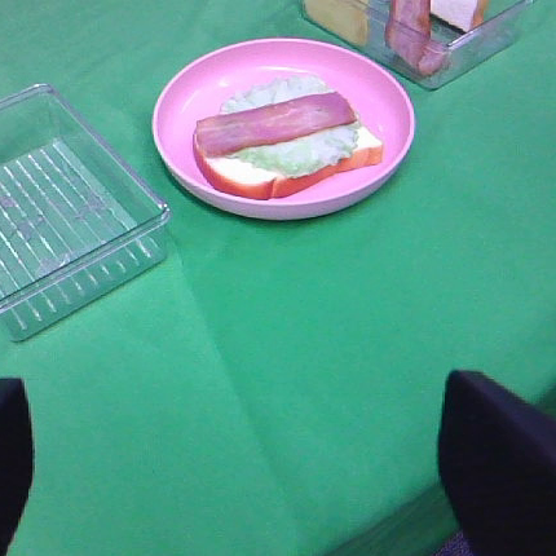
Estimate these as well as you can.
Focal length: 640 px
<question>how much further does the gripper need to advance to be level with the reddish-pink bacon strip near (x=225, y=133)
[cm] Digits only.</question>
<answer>40.6</answer>
